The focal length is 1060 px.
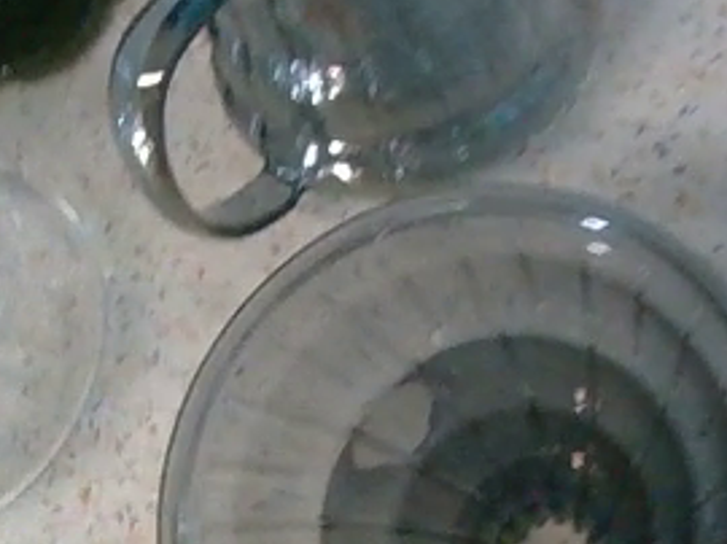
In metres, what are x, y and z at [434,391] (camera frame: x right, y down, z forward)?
(0.015, 0.024, 0.211)

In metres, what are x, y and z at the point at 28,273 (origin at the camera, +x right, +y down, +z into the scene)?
(-0.097, 0.001, 0.321)

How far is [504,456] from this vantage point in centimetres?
22.3

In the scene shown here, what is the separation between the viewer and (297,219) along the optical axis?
0.30 meters

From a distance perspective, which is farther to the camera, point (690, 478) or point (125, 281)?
point (125, 281)

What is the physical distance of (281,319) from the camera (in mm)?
193

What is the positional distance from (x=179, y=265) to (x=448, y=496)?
118 millimetres

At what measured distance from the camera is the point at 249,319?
0.19 m

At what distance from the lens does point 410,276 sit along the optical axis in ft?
0.64

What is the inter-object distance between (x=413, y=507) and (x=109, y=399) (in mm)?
112

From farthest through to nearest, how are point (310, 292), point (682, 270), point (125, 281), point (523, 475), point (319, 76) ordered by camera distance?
point (125, 281)
point (319, 76)
point (523, 475)
point (310, 292)
point (682, 270)

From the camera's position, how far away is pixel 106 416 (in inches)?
11.48

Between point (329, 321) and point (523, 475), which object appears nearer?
point (329, 321)

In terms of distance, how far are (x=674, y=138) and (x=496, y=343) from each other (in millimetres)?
96

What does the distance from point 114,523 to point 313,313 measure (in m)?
0.12

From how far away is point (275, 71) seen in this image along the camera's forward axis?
25.0 centimetres

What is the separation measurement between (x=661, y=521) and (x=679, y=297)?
1.89 inches

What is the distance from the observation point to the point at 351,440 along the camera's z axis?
8.10 inches

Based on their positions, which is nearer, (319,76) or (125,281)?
(319,76)

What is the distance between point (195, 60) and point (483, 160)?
0.11 meters

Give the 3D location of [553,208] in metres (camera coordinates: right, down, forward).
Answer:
(0.033, -0.011, 0.180)

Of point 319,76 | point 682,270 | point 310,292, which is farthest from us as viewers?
point 319,76

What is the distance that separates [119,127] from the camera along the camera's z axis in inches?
8.99
